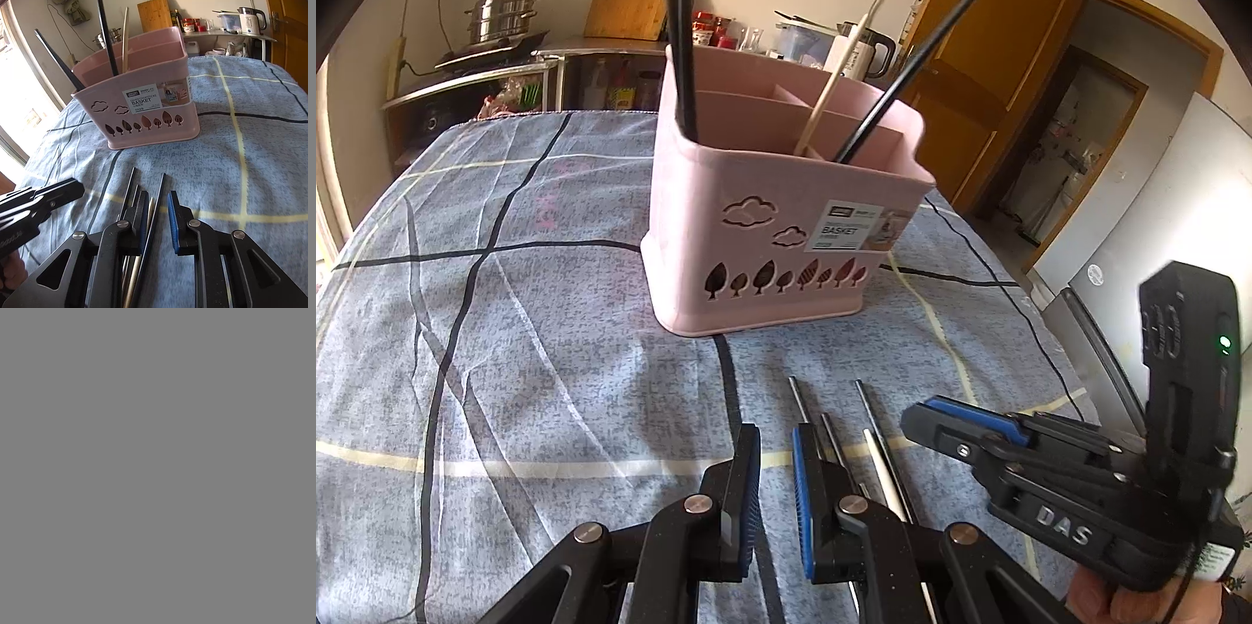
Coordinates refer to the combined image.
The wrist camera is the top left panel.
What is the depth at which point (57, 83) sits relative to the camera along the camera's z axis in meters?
1.07

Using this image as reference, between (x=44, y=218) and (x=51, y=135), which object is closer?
(x=44, y=218)

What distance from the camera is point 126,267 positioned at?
11.4cm

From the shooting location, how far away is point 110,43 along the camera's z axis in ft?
0.35

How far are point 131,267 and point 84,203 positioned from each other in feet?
0.35

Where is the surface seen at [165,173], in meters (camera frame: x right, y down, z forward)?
(0.014, 0.023, 0.171)

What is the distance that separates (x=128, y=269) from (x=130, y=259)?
12 millimetres

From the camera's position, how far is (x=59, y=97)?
1.13 metres

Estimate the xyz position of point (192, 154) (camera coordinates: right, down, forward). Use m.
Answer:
(0.047, 0.001, 0.175)

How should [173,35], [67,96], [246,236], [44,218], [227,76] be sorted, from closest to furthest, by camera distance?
1. [246,236]
2. [44,218]
3. [173,35]
4. [227,76]
5. [67,96]

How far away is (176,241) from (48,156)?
1.157ft

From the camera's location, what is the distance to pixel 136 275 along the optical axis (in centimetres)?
10.6

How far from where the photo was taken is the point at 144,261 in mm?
115

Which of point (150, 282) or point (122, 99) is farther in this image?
point (122, 99)

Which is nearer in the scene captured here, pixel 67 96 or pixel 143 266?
pixel 143 266

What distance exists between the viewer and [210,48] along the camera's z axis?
1091 millimetres

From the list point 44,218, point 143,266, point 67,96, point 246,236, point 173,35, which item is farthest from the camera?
point 67,96

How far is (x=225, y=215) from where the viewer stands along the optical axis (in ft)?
0.39

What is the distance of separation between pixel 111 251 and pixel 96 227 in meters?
0.12

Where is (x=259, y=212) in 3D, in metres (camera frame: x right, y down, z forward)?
(0.103, 0.056, 0.107)

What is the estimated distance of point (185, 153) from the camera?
17.9 centimetres

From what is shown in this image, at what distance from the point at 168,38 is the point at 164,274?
28.3 cm

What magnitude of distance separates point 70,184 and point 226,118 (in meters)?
0.22
